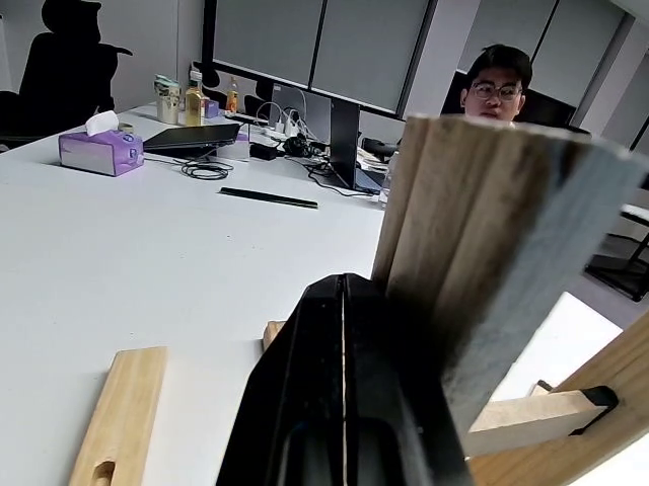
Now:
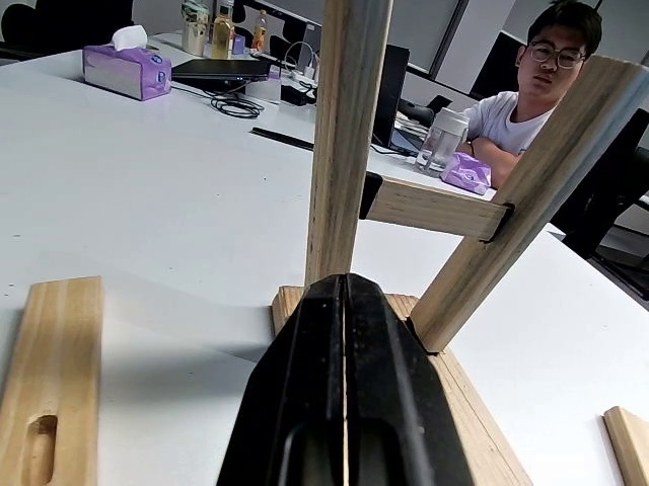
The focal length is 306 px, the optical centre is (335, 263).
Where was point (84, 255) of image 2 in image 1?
[50, 331]
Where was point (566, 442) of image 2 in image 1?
hidden
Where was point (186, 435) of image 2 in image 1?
out of view
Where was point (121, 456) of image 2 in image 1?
out of view
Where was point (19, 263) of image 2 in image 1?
out of view
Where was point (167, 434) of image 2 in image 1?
out of view
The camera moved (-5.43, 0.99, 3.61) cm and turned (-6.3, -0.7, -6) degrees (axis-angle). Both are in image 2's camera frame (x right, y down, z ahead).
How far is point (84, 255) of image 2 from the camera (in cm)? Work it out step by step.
Same point in image 1: (50, 331)
Lens distortion: small
Without the rotation = (50, 331) rotated by (6.3, 0.7, 6) degrees = (57, 267)
Parallax in x = 57 − 84 = -27 px
Pixels from centre = 57 − 335 = -278 px
Depth = (focal length × move right − pixels from centre × move ahead) ÷ parallax = (306 × (-5.43) − (-278) × 3.61) ÷ (-27) = (-1661.58 − (-1003.58)) ÷ (-27) = -658 ÷ (-27) = 24.4 cm
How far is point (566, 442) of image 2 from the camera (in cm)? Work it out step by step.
Same point in image 1: hidden, so can't triangulate
Depth ≈ 24.8 cm
